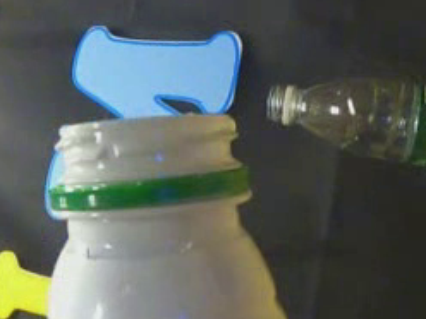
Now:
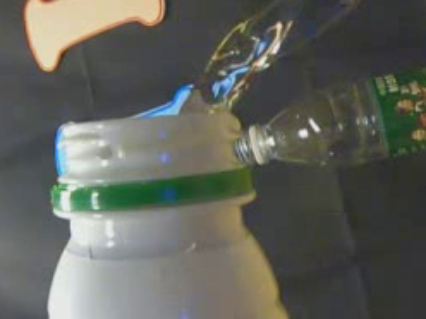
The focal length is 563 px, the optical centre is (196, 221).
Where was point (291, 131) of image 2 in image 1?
[325, 104]
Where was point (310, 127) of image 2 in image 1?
[345, 107]
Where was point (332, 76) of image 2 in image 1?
[376, 70]
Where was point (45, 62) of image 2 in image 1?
out of view
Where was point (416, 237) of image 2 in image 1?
[384, 245]
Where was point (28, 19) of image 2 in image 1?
out of view
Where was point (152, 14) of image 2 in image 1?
out of view
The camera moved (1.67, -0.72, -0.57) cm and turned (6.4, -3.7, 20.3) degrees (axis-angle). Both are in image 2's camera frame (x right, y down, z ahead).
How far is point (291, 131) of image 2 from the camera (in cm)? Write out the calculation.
In image 1: (325, 104)
Lens distortion: too large to triangulate
Depth: about 38.6 cm
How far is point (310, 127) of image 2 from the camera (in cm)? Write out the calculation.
In image 1: (345, 107)
Lens distortion: too large to triangulate
Depth: about 37.8 cm
